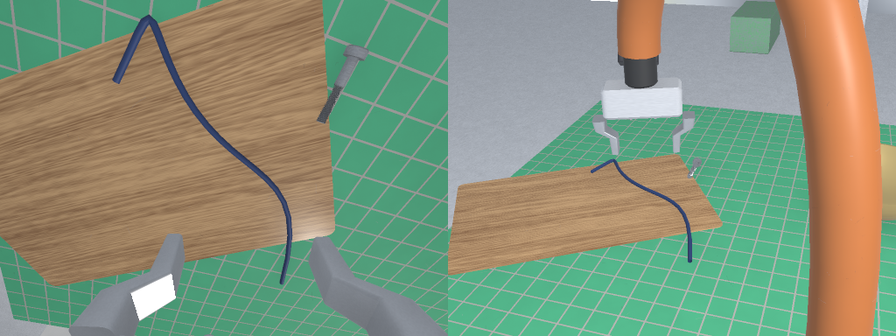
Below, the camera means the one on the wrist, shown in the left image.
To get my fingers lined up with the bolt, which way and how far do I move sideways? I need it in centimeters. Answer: 7.1 centimeters to the right
